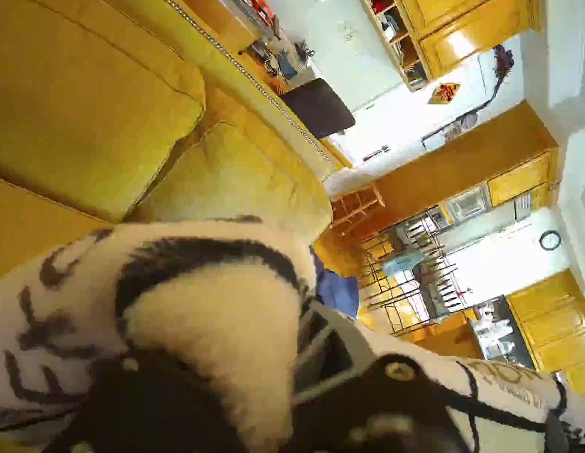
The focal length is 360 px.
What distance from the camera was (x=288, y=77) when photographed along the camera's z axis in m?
2.145

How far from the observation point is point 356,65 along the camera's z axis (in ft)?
8.851

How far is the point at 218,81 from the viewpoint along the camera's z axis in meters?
0.846

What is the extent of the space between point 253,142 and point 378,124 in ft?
9.186

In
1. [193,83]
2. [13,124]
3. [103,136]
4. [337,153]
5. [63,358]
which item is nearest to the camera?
[63,358]

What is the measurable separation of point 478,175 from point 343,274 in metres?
1.718

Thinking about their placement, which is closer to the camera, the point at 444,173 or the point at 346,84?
the point at 346,84

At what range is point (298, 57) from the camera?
2.315 meters

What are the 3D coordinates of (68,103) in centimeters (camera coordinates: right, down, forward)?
(-35.8, -19.5, 51.3)

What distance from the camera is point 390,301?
4247 millimetres

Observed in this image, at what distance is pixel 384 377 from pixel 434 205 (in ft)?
13.242

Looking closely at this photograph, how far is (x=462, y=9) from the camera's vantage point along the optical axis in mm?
2083

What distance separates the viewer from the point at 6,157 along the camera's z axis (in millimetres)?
493

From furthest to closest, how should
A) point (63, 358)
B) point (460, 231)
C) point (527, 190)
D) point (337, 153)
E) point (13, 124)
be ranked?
point (460, 231), point (527, 190), point (337, 153), point (13, 124), point (63, 358)

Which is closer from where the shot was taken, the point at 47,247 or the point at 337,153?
the point at 47,247

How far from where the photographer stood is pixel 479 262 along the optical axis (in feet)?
16.477

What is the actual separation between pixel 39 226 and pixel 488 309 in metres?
6.022

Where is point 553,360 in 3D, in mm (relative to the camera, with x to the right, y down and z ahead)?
(3719, 1943, 4770)

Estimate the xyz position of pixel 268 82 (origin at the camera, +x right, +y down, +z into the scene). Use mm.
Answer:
(-119, -774, 1856)

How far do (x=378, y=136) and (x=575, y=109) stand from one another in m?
1.761

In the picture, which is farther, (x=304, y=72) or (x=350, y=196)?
(x=350, y=196)

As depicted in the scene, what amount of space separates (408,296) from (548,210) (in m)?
2.280

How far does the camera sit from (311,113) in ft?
6.265
